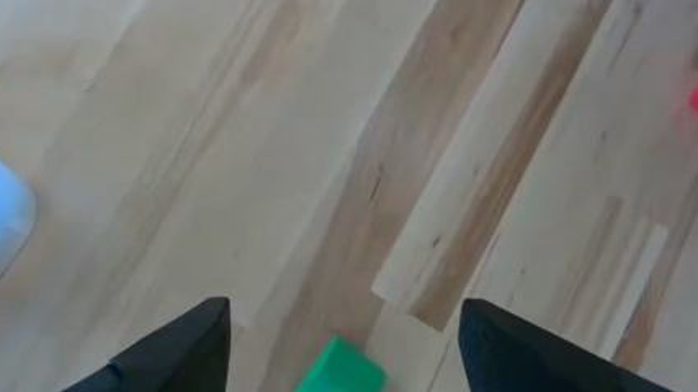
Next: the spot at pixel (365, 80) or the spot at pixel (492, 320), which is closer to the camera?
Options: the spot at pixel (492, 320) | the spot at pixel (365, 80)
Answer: the spot at pixel (492, 320)
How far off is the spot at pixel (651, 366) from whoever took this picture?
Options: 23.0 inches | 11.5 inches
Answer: 11.5 inches
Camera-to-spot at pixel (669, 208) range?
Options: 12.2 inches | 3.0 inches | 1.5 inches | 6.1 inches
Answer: 12.2 inches
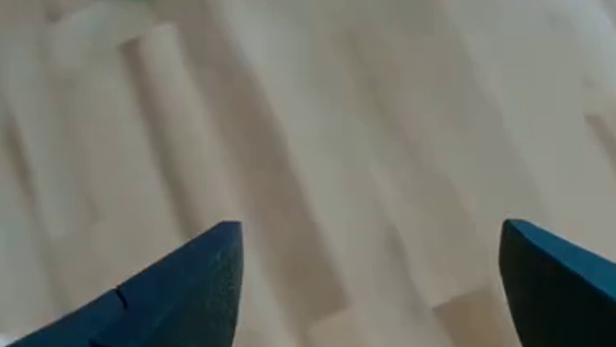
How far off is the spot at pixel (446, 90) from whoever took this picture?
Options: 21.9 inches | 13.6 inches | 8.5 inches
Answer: 13.6 inches
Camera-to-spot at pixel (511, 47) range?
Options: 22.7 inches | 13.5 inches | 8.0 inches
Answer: 13.5 inches
